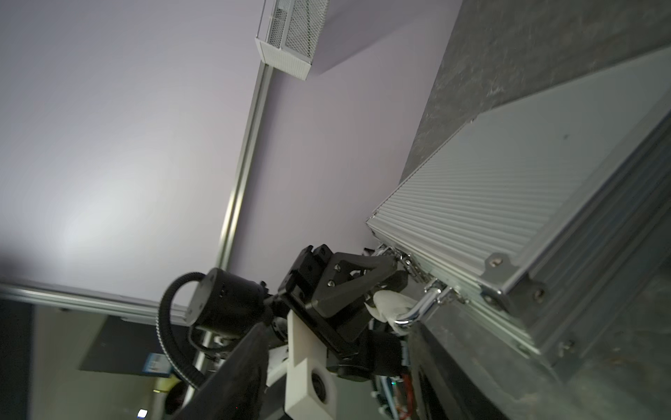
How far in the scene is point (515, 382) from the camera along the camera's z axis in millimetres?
237

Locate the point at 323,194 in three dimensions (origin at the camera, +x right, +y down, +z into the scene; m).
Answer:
(-0.035, -0.025, 0.658)

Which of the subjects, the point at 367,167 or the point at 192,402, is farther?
the point at 367,167

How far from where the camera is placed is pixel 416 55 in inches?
23.44

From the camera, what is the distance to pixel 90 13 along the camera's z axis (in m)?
0.486

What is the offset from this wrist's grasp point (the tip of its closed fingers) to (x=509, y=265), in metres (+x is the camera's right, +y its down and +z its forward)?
(0.084, -0.023, 0.020)

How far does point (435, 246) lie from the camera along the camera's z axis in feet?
0.540

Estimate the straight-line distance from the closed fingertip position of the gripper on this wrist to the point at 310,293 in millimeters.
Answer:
142

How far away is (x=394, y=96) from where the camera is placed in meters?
0.613

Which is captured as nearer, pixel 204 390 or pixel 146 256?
pixel 204 390

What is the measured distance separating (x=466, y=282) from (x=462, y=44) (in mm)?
491

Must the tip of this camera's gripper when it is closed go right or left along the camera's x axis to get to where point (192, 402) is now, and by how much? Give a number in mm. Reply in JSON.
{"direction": "left", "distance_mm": 39}

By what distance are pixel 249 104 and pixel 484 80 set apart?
488 millimetres

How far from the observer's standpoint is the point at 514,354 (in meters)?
0.243

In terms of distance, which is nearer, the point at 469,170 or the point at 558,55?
the point at 469,170

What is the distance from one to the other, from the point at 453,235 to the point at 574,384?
0.174 m

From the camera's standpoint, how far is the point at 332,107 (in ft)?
1.993

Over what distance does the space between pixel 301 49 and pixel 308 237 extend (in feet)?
1.421

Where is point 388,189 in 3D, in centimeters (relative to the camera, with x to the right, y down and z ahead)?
(15.0, -3.9, 67.0)

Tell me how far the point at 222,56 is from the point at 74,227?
52.4cm

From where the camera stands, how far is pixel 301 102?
59.8 centimetres

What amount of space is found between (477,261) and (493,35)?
1.375ft

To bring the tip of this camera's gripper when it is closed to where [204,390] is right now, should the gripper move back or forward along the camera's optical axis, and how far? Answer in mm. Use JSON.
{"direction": "back", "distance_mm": 30}

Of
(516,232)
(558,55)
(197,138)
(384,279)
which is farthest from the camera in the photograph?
(197,138)

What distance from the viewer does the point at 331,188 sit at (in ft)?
2.154

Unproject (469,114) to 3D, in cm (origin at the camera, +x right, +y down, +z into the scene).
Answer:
(22.1, -13.8, 39.0)

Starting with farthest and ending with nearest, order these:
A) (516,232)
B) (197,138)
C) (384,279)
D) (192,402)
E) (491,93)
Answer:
(197,138) → (491,93) → (384,279) → (516,232) → (192,402)
